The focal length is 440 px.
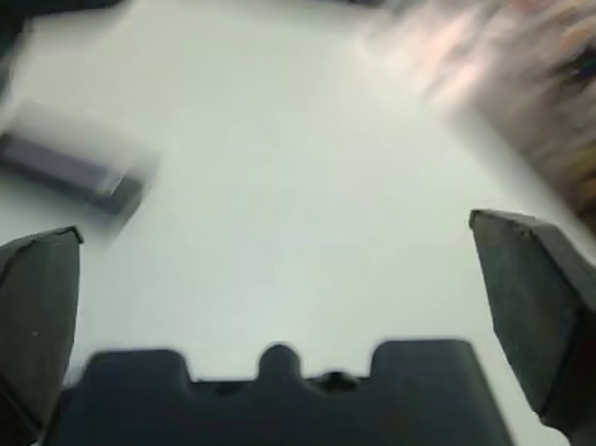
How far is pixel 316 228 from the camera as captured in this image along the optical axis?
412 mm

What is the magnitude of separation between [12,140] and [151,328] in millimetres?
178

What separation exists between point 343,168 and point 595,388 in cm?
44.6

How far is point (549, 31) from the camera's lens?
3269mm

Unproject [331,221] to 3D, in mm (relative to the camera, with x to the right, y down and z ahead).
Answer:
(32, -1, 428)

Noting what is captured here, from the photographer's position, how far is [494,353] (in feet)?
1.216

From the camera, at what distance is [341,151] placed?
21.27 inches

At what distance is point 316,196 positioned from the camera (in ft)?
1.477

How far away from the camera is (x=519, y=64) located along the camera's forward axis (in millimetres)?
3430

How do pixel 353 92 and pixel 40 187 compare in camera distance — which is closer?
pixel 40 187

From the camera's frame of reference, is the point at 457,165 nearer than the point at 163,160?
No

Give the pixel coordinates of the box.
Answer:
(60, 163)

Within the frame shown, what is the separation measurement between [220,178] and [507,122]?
9.606 feet

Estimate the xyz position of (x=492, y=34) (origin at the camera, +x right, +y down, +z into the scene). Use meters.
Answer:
(1.517, -1.463, 3.532)

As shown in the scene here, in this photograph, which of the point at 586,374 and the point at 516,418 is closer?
the point at 586,374

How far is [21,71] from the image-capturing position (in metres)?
0.417

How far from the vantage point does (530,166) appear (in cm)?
265.9

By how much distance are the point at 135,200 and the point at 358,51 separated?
2.070ft
